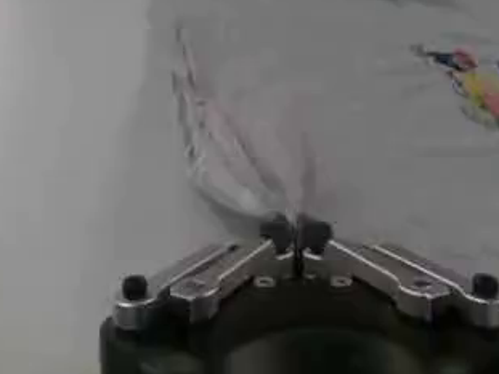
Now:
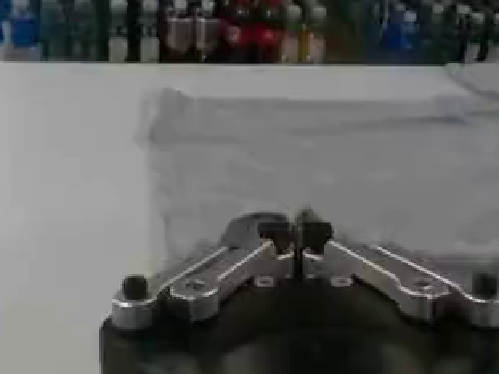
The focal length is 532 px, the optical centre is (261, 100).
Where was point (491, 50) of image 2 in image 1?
hidden
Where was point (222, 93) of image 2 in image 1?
out of view
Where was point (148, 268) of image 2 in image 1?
[133, 42]
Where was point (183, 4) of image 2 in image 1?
out of view
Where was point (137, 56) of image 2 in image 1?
out of view
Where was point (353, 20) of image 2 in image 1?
out of view
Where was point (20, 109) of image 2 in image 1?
out of view
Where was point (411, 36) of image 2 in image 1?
out of view
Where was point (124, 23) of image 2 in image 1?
out of view
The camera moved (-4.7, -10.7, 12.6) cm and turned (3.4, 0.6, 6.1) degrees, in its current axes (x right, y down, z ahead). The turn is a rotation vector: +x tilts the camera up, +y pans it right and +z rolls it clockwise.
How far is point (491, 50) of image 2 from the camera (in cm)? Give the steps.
Same point in image 1: hidden, so can't triangulate
Estimated depth ≈ 153.3 cm
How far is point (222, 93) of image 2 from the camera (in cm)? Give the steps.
Same point in image 1: out of view, so can't triangulate
Estimated depth ≈ 49.3 cm
